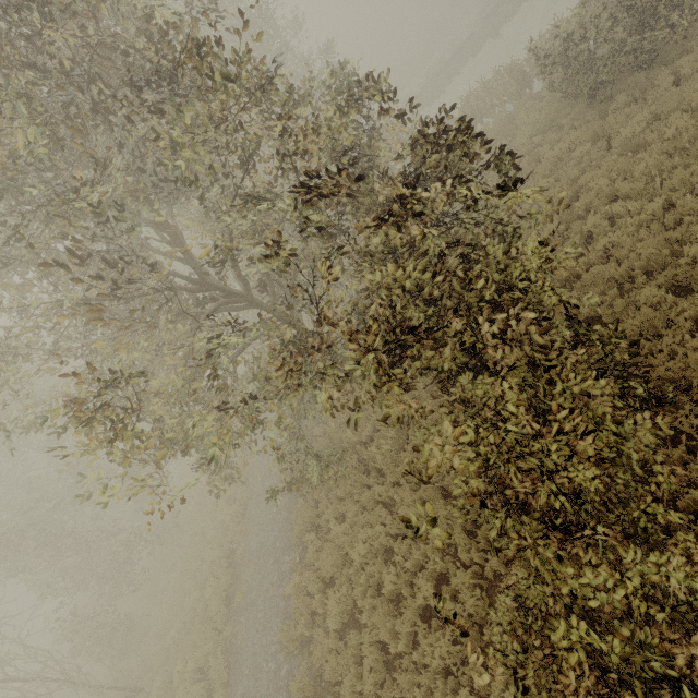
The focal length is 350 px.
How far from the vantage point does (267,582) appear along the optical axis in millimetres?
10898

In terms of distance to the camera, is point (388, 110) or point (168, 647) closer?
point (388, 110)

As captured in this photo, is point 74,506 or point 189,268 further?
point 189,268

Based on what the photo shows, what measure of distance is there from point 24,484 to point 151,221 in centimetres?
1661

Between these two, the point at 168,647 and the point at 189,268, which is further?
the point at 189,268

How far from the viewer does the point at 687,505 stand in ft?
15.8

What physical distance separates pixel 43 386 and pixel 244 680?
17071 mm

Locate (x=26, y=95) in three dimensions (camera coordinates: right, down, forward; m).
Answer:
(-3.84, -3.02, 4.16)

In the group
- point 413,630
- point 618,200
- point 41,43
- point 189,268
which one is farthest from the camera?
point 189,268

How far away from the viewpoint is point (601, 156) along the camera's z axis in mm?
10289

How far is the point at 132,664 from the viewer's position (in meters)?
13.9

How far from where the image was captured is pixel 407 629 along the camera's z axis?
6.52 metres

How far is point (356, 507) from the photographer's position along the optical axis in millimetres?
9578

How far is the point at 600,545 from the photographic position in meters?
2.62

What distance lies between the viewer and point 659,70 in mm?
10375

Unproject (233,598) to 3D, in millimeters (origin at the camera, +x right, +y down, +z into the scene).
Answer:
(-3876, 8396, 11758)

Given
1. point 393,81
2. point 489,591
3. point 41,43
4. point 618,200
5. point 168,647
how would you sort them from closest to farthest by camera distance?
1. point 41,43
2. point 489,591
3. point 618,200
4. point 168,647
5. point 393,81

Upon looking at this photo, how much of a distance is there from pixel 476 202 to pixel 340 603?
349 inches

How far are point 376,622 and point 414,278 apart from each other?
6.85m

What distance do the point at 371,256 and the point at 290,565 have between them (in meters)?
9.76

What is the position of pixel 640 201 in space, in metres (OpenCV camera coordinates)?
(6.84, -3.46, 8.18)

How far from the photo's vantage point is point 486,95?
1983 cm

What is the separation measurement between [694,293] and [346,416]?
30.9 feet
